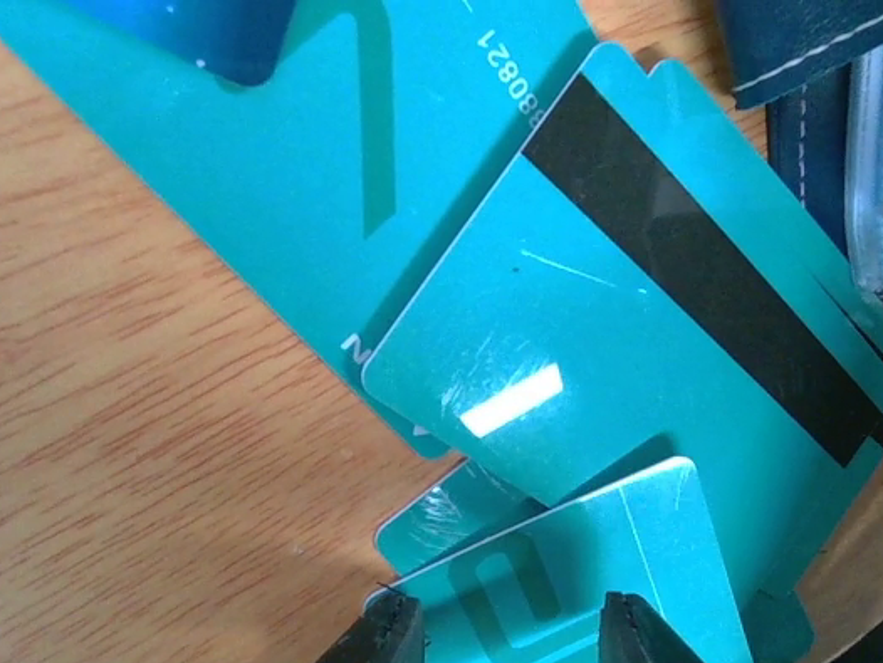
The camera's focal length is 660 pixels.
| width (the blue card at pixel <663, 301>) (cm) | 5.8 |
| the blue card at pixel <663, 301> vs the teal credit card at pixel <331, 177> nearer camera | teal credit card |
